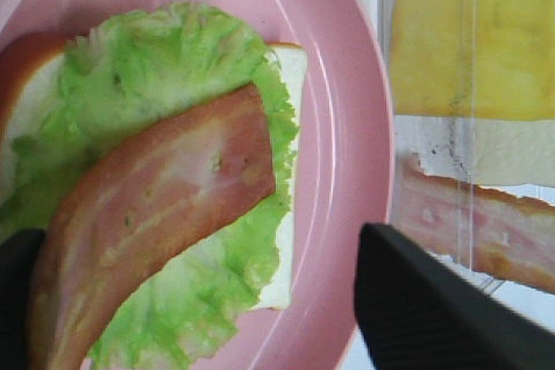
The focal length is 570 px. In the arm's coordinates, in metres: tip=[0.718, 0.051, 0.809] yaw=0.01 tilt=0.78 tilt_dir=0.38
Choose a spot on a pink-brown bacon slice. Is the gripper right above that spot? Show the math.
Pink-brown bacon slice: at (163, 179)
Where the gripper would land: (139, 242)
Error right in the picture ≈ 0.009 m
Error up in the picture ≈ 0.013 m
Picture right, in the arm's axes = (cos(yaw), sin(yaw)) = (cos(0.01), sin(0.01)) = (1.000, 0.010)
Picture up, in the arm's axes = (-sin(yaw), cos(yaw)) = (-0.010, 1.000)
Move = error right × picture right + error up × picture up = 0.009 × (1.000, 0.010) + 0.013 × (-0.010, 1.000) = (0.009, 0.013) m
Goal = tip + move = (0.718, 0.051) + (0.009, 0.013) = (0.727, 0.064) m
Length of the move = √(0.009² + 0.013²) = 0.016 m
Lined up (within 0.02 m)? 0.016 < 0.02, so yes
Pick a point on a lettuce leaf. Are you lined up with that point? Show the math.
Lettuce leaf: at (142, 66)
Where the gripper would land: (139, 242)
Error right in the picture ≈ 0.021 m
Error up in the picture ≈ 0.040 m
Picture right, in the arm's axes = (cos(yaw), sin(yaw)) = (cos(0.01), sin(0.01)) = (1.000, 0.010)
Picture up, in the arm's axes = (-sin(yaw), cos(yaw)) = (-0.010, 1.000)
Move = error right × picture right + error up × picture up = 0.021 × (1.000, 0.010) + 0.040 × (-0.010, 1.000) = (0.021, 0.040) m
Goal = tip + move = (0.718, 0.051) + (0.021, 0.040) = (0.739, 0.091) m
Length of the move = √(0.021² + 0.040²) = 0.045 m
Lined up (within 0.02 m)? 0.045 ≥ 0.02, so no
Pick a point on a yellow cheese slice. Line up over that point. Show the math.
Yellow cheese slice: at (478, 37)
Where the gripper would land: (139, 242)
Error right in the picture ≈ 0.211 m
Error up in the picture ≈ 0.054 m
Picture right, in the arm's axes = (cos(yaw), sin(yaw)) = (cos(0.01), sin(0.01)) = (1.000, 0.010)
Picture up, in the arm's axes = (-sin(yaw), cos(yaw)) = (-0.010, 1.000)
Move = error right × picture right + error up × picture up = 0.211 × (1.000, 0.010) + 0.054 × (-0.010, 1.000) = (0.210, 0.056) m
Goal = tip + move = (0.718, 0.051) + (0.210, 0.056) = (0.928, 0.107) m
Length of the move = √(0.210² + 0.056²) = 0.217 m
Lined up before the move (within 0.02 m)? 0.217 ≥ 0.02, so no
